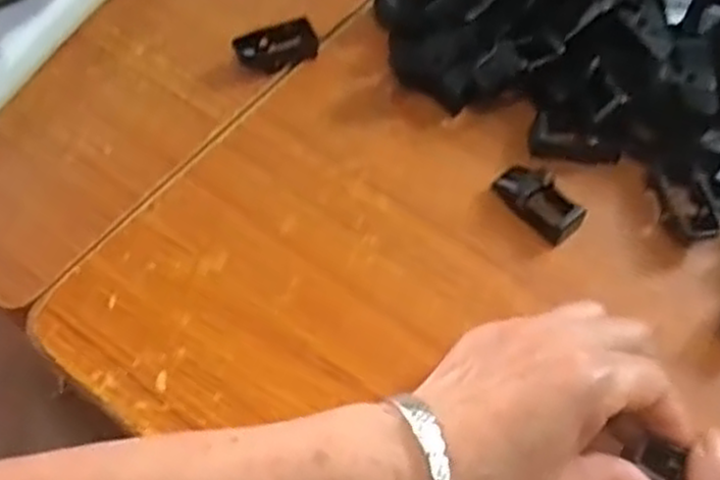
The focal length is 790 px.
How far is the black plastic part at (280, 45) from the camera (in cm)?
48.8
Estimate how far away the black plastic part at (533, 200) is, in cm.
42.7
